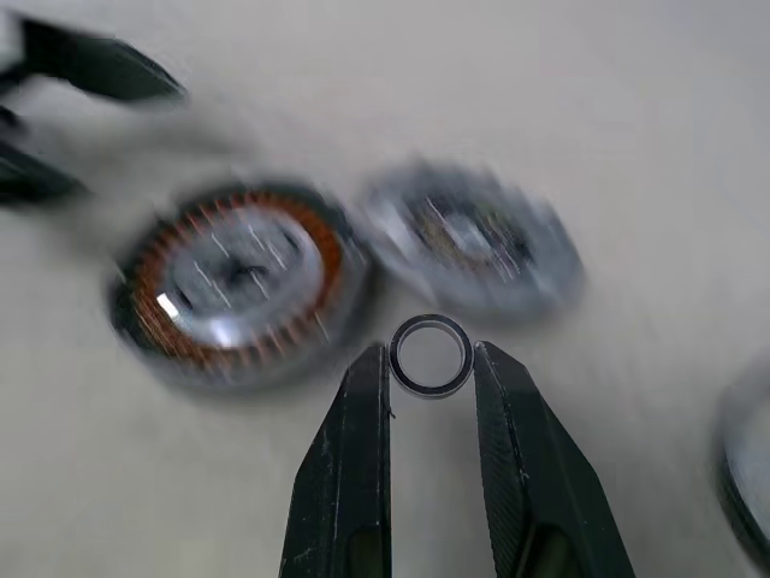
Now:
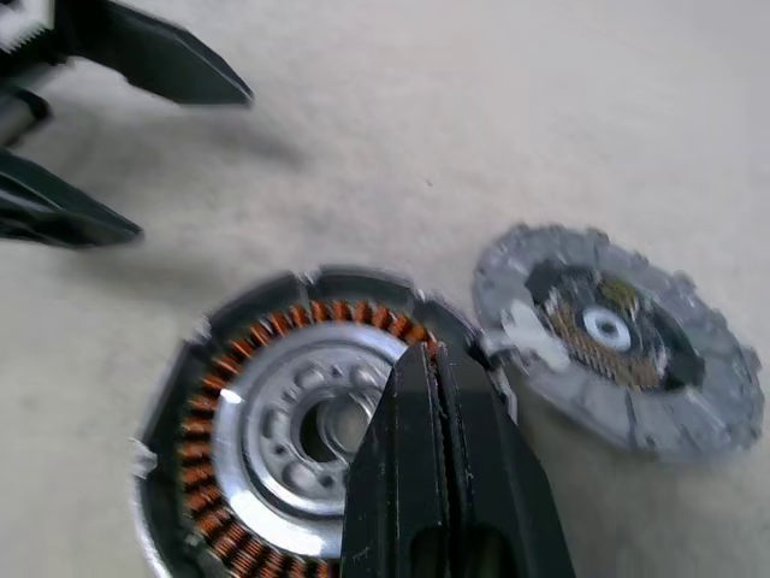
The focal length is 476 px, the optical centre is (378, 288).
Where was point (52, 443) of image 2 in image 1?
[62, 319]
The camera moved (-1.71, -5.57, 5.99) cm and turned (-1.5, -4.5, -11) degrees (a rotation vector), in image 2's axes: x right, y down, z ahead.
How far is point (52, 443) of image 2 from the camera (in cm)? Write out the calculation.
Same point in image 1: (62, 319)
Lens distortion: small
With the camera's turn undone = (62, 319) rotated by (1.5, 4.5, 11) degrees = (114, 251)
Disparity in y = 251 - 443 = -192 px
Pixels from centre = 251 - 288 = -37 px
Depth = (focal length × move down - pixels from centre × move ahead) / disparity = (476 × (-5.57) - (-37) × 5.99) / (-192) = (-2651.32 - (-221.63)) / (-192) = -2429.69 / (-192) = 12.7 cm
